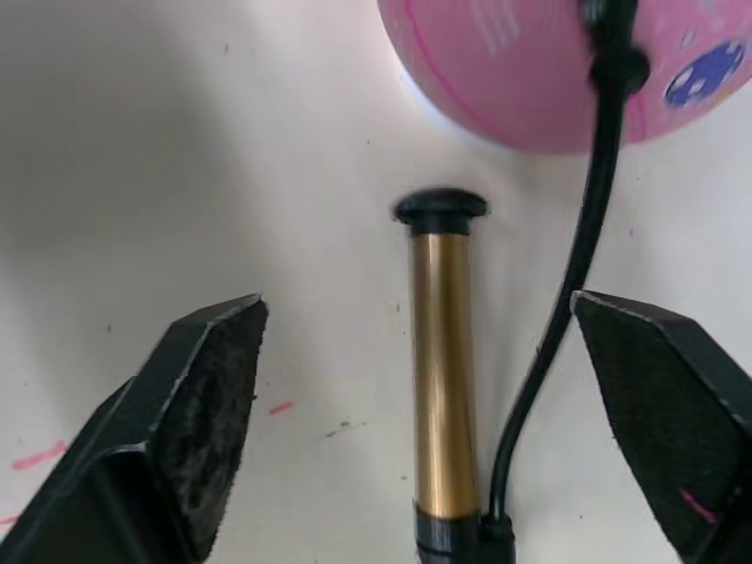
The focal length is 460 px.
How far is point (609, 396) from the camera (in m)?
0.089
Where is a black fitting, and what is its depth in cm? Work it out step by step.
Position in the image: (435, 210)
Opposite edges: (440, 188), (441, 233)
Size in pixels = sqrt((441 - 440)^2 + (233 - 188)^2) = 45 px
Real size ≈ 2.2 cm
Distance = focal length * real size / size in pixels = 460 * 2.2 / 45 = 22.5 cm
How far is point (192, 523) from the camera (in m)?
0.063
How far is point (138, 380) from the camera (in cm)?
6.4
